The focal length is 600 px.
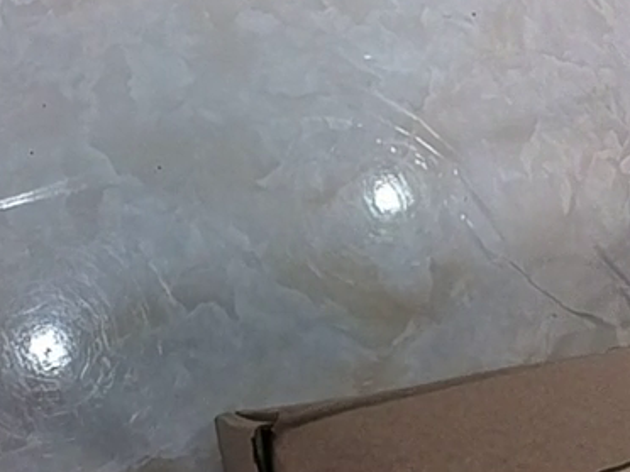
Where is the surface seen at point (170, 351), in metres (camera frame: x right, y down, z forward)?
(-0.049, 0.039, 0.197)

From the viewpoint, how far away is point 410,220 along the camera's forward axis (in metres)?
0.240

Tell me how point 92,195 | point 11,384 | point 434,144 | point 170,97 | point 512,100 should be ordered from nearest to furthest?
point 11,384
point 92,195
point 170,97
point 434,144
point 512,100

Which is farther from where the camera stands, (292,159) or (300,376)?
(292,159)

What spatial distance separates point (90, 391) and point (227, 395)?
47 mm

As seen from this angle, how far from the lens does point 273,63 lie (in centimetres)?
24.6

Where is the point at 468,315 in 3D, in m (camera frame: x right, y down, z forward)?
(0.062, 0.032, 0.235)

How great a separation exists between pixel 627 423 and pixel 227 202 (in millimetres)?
163

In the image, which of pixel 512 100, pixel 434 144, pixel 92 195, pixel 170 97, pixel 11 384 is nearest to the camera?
pixel 11 384

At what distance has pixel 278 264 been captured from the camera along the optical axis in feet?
0.717

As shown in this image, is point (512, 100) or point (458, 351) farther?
point (512, 100)

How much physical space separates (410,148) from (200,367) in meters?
0.126

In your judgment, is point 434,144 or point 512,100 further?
point 512,100

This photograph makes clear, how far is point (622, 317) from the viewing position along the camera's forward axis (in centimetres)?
25.9

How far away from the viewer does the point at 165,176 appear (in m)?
0.217

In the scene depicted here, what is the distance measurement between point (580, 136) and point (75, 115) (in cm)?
24.0

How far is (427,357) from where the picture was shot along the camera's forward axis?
0.224 metres

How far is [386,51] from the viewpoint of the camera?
0.871ft

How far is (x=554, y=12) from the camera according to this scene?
0.315 metres

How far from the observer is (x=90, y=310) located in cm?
19.4

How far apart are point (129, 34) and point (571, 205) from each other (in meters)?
0.215

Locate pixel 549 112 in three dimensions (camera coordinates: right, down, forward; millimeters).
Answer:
(119, -63, 285)

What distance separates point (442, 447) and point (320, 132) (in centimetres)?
17.3
